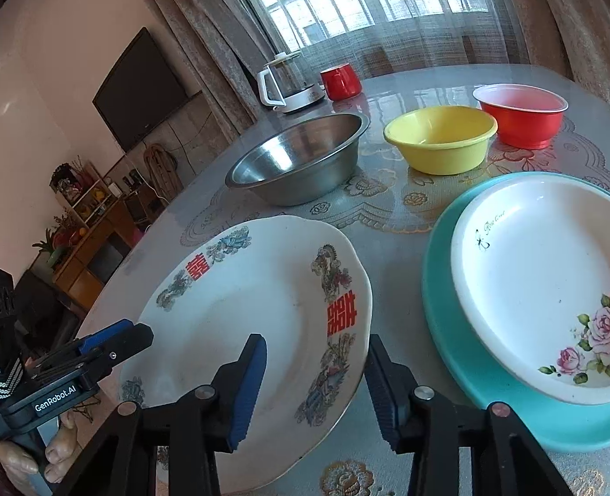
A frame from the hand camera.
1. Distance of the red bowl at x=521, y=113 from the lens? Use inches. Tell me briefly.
6.6 inches, roughly.
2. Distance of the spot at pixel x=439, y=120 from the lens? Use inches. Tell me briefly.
9.9 inches, roughly.
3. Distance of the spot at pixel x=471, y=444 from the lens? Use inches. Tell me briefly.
2.1 inches, roughly.
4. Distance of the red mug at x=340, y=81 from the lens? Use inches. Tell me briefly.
21.8 inches, roughly.
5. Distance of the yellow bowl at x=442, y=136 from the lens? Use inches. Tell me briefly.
10.0 inches, roughly.
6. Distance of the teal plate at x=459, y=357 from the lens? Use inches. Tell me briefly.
4.0 inches, roughly.
